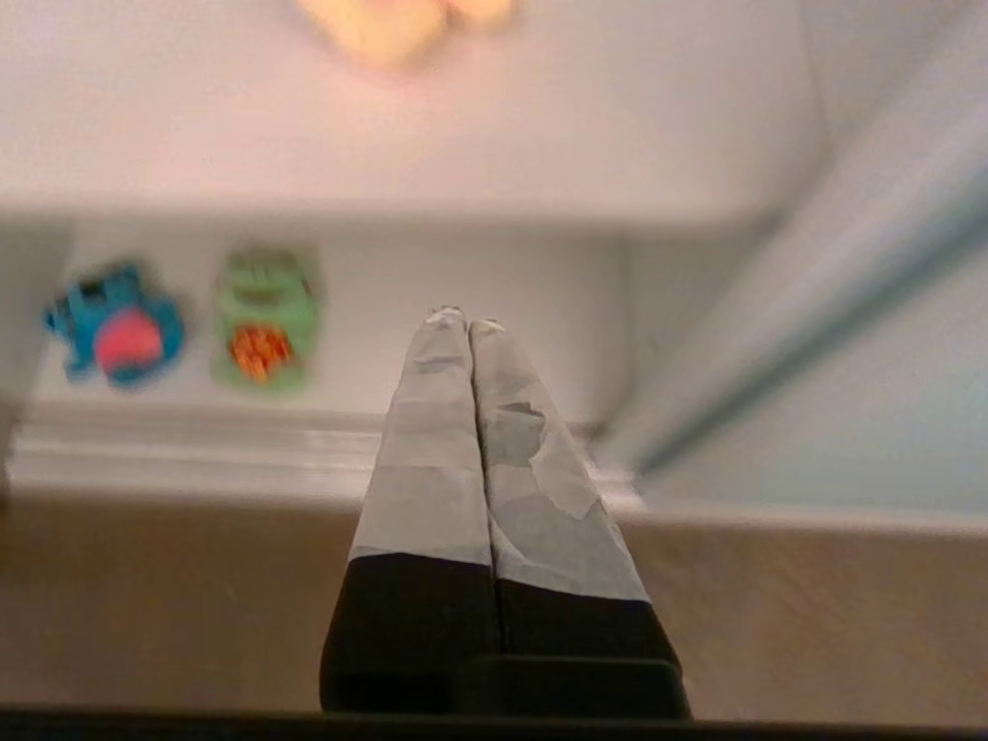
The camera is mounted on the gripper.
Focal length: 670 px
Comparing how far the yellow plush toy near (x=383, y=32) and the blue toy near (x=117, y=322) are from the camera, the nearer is the yellow plush toy.
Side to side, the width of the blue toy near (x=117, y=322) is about 0.129 metres.
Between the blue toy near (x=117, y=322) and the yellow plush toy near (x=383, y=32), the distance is 0.529 metres.
